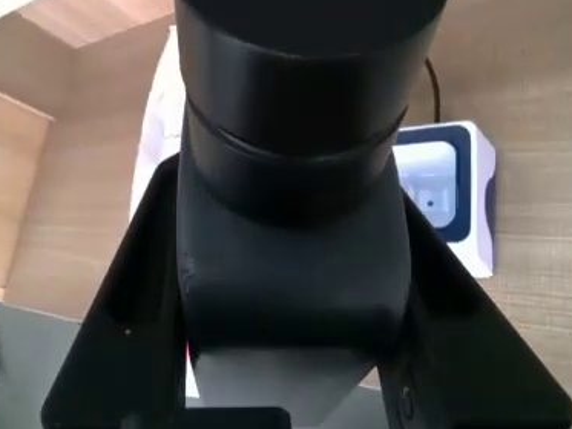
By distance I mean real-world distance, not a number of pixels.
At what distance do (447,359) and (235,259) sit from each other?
0.035m

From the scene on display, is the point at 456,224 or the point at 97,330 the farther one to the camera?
the point at 456,224

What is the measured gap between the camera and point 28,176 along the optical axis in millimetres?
828

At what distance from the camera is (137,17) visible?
29.81 inches

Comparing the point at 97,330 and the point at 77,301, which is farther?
the point at 77,301

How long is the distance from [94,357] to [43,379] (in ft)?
6.509

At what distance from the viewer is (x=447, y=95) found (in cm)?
47.9

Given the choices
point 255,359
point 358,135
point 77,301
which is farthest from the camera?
point 77,301

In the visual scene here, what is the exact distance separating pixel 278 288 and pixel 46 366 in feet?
6.512

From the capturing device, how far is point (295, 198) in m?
0.073

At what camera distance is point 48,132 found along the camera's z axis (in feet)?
2.799

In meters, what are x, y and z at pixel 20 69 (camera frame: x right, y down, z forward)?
(-0.451, -0.247, 0.792)

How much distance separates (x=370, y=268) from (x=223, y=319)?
2.5 cm

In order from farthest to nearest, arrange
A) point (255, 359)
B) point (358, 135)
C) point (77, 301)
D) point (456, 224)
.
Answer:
point (77, 301), point (456, 224), point (255, 359), point (358, 135)

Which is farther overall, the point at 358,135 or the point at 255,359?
the point at 255,359

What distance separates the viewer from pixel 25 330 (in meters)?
1.899

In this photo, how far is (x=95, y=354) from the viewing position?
0.074m

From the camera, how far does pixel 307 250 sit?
8.0 cm

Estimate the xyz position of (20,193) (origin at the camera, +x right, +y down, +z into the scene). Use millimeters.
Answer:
(-459, -35, 816)

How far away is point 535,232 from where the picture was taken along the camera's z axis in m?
0.411

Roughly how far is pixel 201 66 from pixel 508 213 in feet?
1.350

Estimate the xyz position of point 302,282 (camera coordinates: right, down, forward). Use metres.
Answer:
(0.002, 0.010, 0.079)

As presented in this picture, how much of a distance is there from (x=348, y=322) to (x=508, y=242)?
0.375m
